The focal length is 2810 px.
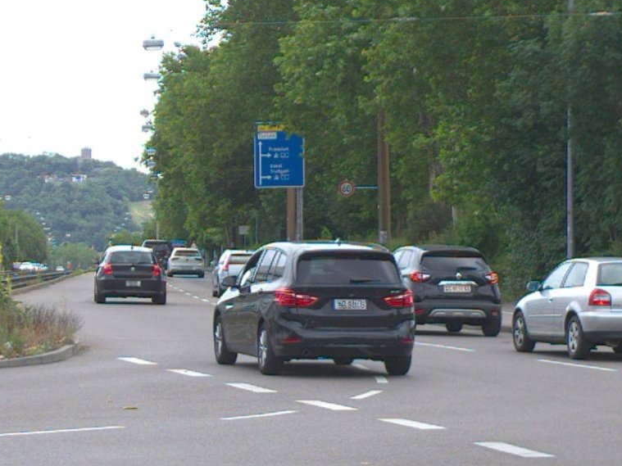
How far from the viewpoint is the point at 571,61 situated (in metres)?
69.3

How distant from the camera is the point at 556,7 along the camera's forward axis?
6744cm

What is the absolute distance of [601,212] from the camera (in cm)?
6658

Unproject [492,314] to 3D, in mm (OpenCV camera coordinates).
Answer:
(3098, 1394, 48218)

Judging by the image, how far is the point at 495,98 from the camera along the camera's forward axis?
70499 millimetres

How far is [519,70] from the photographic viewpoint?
70.8 metres

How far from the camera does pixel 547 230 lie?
229ft

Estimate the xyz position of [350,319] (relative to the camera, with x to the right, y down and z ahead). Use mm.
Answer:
(447, 991, 32140)

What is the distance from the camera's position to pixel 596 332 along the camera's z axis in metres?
39.3

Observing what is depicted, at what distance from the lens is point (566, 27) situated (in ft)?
232

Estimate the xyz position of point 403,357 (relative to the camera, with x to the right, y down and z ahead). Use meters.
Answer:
(1.08, 1.45, 32.84)

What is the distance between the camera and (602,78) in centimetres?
6303

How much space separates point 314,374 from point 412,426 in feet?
27.4
